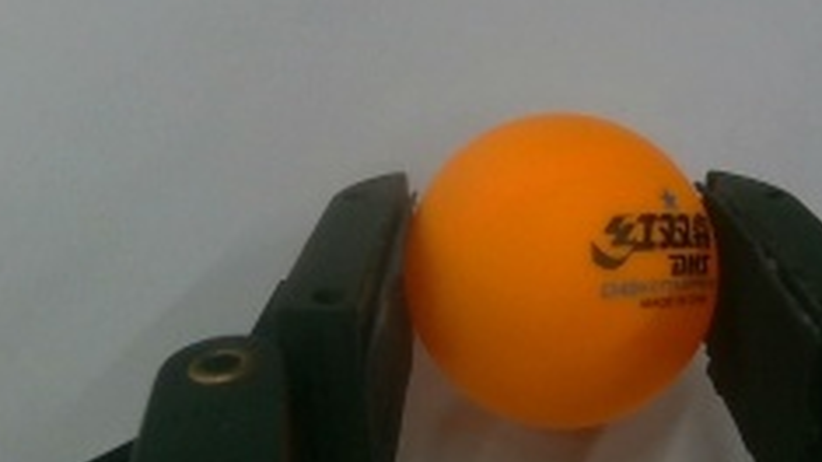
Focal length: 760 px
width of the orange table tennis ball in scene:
3.2 centimeters
